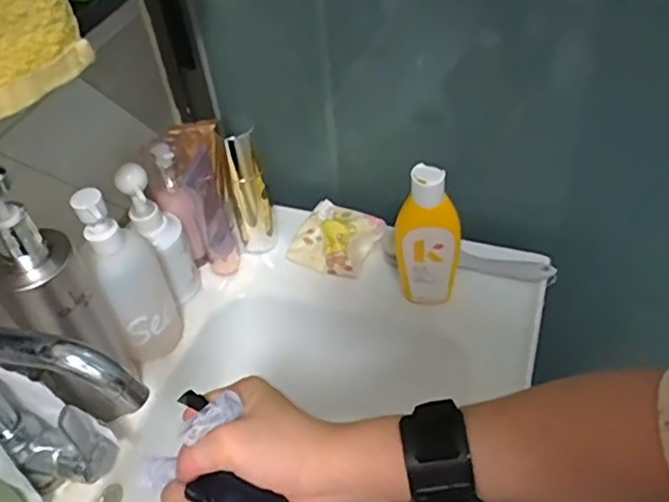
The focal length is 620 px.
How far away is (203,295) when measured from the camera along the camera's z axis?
2.467 ft

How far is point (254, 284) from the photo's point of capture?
75.6 centimetres

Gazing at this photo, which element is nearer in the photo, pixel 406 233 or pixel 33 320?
pixel 33 320

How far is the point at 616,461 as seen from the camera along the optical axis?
312mm

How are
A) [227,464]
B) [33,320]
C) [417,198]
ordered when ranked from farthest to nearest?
[417,198], [33,320], [227,464]

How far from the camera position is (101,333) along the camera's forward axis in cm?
58.7

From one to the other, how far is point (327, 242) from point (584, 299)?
1.268 feet

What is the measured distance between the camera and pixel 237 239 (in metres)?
0.78

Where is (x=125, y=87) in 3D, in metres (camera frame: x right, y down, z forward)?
(-0.268, -0.209, 0.798)

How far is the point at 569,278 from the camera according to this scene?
857 mm

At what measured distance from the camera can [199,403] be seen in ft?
1.20

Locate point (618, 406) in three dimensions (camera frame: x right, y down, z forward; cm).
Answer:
(14.7, 8.0, 32.2)

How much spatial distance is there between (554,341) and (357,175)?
375 millimetres

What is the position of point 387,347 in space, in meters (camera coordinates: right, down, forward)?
(0.060, 0.110, 0.711)

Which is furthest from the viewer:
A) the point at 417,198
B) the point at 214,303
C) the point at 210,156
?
the point at 214,303

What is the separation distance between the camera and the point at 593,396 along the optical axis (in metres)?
0.33

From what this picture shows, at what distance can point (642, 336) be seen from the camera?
0.89 m

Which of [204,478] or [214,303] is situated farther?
[214,303]

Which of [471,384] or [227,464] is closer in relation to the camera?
[227,464]

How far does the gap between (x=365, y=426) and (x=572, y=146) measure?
1.666 ft

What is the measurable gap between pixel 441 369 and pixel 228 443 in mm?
390

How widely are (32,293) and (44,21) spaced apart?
0.24m

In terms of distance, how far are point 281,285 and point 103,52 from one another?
36.3cm
